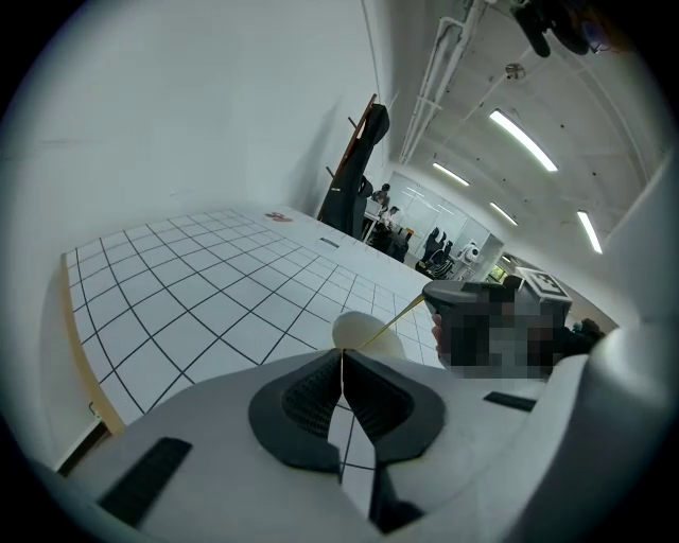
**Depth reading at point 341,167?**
Somewhere near 100.6 centimetres.

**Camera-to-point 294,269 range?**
Its depth is about 39.0 centimetres.

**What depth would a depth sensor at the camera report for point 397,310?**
That's 42.9 centimetres.

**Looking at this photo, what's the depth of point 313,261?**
It's 46.7 centimetres away.

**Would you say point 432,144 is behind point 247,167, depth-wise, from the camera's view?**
Yes

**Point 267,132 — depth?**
Its depth is about 52.2 centimetres.

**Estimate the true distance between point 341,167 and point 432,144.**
~499.3 centimetres

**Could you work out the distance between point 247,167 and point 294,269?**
My estimate is 53.4 centimetres.

